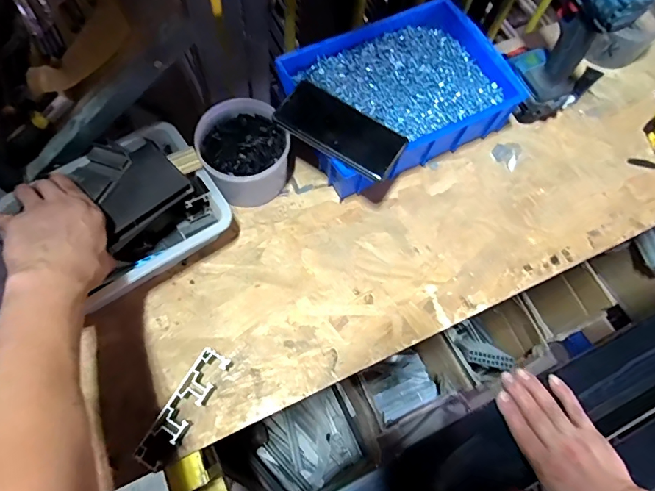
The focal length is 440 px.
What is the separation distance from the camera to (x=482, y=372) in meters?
0.989

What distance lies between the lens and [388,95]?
0.626 meters

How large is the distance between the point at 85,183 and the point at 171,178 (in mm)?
96

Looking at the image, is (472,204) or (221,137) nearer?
(221,137)

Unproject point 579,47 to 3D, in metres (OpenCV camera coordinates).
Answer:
(0.330, -0.260, 0.589)

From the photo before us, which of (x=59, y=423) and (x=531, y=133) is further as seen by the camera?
(x=531, y=133)

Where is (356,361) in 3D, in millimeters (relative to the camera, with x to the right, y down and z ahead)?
(36, 143, 547)

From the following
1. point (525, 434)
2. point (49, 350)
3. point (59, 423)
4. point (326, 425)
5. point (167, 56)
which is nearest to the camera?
point (59, 423)

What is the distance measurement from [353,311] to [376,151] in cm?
20.4

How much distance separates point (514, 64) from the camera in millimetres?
665

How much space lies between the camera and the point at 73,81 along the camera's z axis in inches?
19.30

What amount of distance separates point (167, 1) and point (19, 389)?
0.384m

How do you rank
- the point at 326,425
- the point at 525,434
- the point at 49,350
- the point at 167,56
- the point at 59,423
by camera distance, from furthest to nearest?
the point at 326,425 → the point at 525,434 → the point at 167,56 → the point at 49,350 → the point at 59,423

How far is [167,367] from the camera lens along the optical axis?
527 mm

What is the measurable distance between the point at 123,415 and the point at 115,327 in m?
0.106

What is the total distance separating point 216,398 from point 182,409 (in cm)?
4.0

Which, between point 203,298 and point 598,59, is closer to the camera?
point 203,298

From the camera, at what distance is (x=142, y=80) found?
0.474 meters

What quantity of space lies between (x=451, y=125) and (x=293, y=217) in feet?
0.805

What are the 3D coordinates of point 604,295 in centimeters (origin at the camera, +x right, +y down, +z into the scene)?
(65.4, 11.9, 106.5)

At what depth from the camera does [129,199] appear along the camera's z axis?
19.35 inches

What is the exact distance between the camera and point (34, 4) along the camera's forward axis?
564 millimetres

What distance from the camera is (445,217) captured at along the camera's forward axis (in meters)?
0.624
